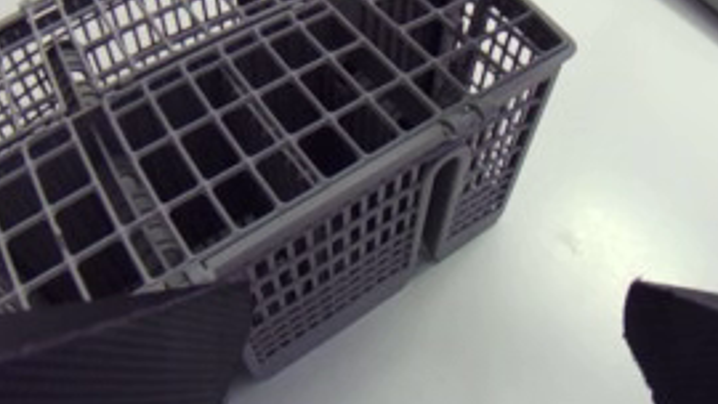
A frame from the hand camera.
(1) Given pixel (x=333, y=136) and pixel (x=554, y=392), return the one closer to the camera.
Solution: pixel (x=333, y=136)
(2) From where this photo was taken, how far away is pixel (x=424, y=338)?
Solution: 26.9 centimeters
(3) Camera distance of pixel (x=458, y=166)?
Solution: 21.2 centimeters
(4) please estimate depth for pixel (x=62, y=280)
Solution: 16.1 centimeters
(5) How far apart are pixel (x=216, y=362) and pixel (x=458, y=166) in real space, point to point?
Solution: 13.6 centimeters
